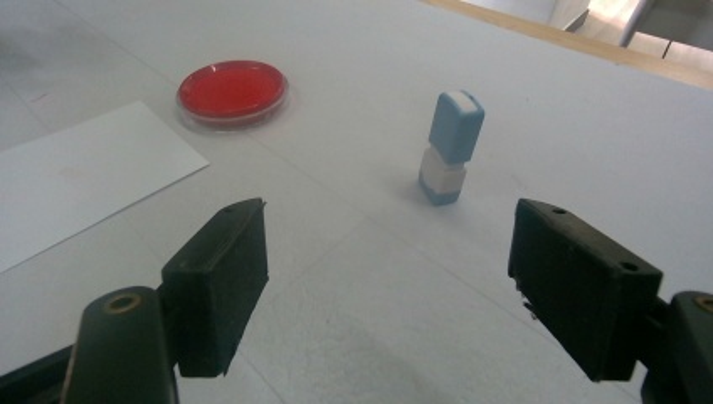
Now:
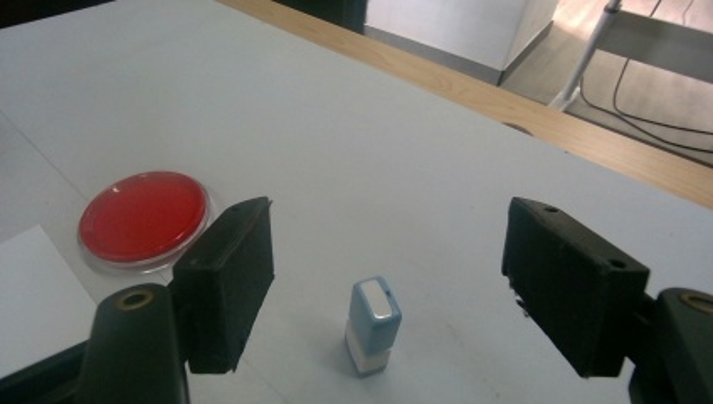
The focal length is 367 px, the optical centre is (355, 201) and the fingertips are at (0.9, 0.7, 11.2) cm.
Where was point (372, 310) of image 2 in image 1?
[459, 105]
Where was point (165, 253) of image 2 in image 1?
[249, 114]
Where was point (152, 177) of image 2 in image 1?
[243, 63]
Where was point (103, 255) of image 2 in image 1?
[197, 111]
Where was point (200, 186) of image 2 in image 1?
[283, 75]
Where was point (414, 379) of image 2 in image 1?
[484, 208]
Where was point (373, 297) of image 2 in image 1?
[459, 99]
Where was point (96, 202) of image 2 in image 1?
[196, 75]
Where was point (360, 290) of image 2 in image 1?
[447, 96]
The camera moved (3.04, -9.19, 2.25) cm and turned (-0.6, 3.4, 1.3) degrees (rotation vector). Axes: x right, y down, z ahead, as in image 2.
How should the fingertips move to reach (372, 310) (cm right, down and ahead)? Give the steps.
Match in image 1: (459, 105)
Lens distortion: small
With the camera's turn undone = (459, 105) rotated by (0.6, -3.4, -1.3) degrees = (434, 100)
Shift in y = 100 - 310 = -210 px
Pixels from centre = 100 - 201 = -101 px
Depth = (focal length × move down - pixels from centre × move ahead) / shift = (367 × (-9.19) - (-101) × 2.25) / (-210) = (-3372.73 - (-227.25)) / (-210) = -3145.48 / (-210) = 15.0 cm
Right of the camera = (x - centre x) × depth / focal length = (372 - 355) × 15.0 / 367 = 0.7 cm
Down from the camera = (y - centre y) × depth / focal length = (310 - 201) × 15.0 / 367 = 4.5 cm
Offset = (right, down, depth) - fingertips = (0.7, 4.5, 15.0) - (0.9, 0.7, 11.2) = (-0.2, 3.8, 3.8) cm
Between the fingers? no
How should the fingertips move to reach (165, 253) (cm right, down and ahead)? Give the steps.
Match in image 1: (249, 114)
Lens distortion: small
With the camera's turn undone = (249, 114) rotated by (0.6, -3.4, -1.3) degrees = (223, 111)
Shift in y = 111 - 253 = -142 px
Pixels from centre = 111 - 201 = -90 px
Depth = (focal length × move down - pixels from centre × move ahead) / shift = (367 × (-9.19) - (-90) × 2.25) / (-142) = (-3372.73 - (-202.5)) / (-142) = -3170.23 / (-142) = 22.3 cm
Right of the camera = (x - centre x) × depth / focal length = (165 - 355) × 22.3 / 367 = -11.5 cm
Down from the camera = (y - centre y) × depth / focal length = (253 - 201) × 22.3 / 367 = 3.2 cm
Offset = (right, down, depth) - fingertips = (-11.5, 3.2, 22.3) - (0.9, 0.7, 11.2) = (-12.4, 2.5, 11.1) cm
Between the fingers? no
